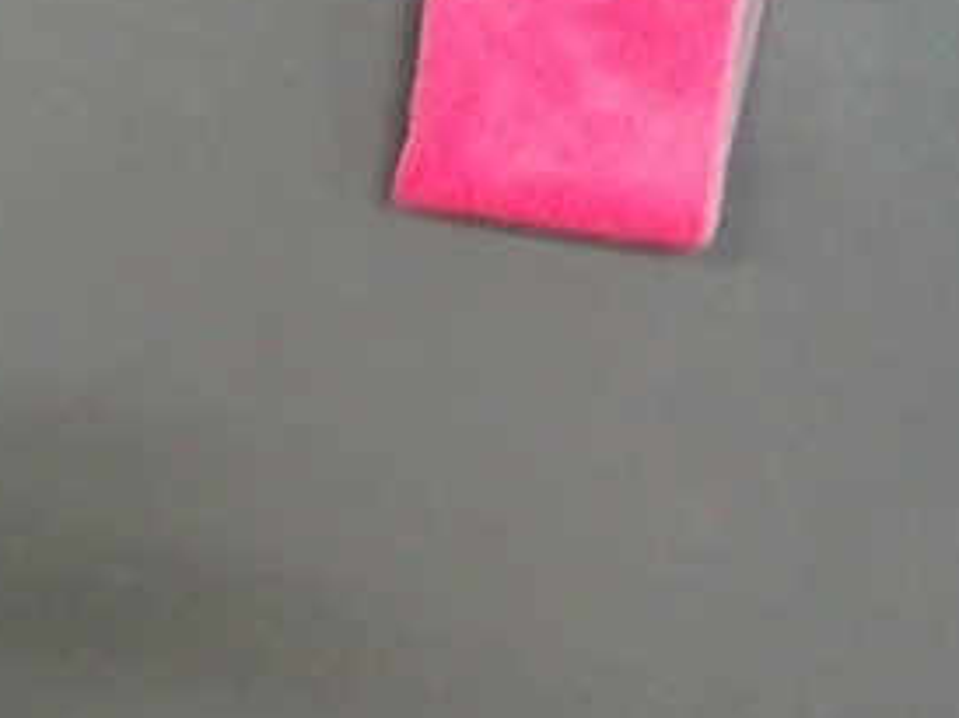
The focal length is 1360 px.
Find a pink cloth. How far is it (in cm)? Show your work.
Pixel: (582, 71)
Endpoints: (422, 47), (735, 104)
Span in pixels = sqrt((735 - 422)^2 + (104 - 47)^2) = 318 px
Physical span: about 11.7 cm
Distance from the camera = focal length * physical span / span in pixels = 1360 * 11.7 / 318 = 50.0 cm
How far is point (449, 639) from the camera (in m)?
0.565
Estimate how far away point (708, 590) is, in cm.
55.1
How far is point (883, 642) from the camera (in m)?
0.551
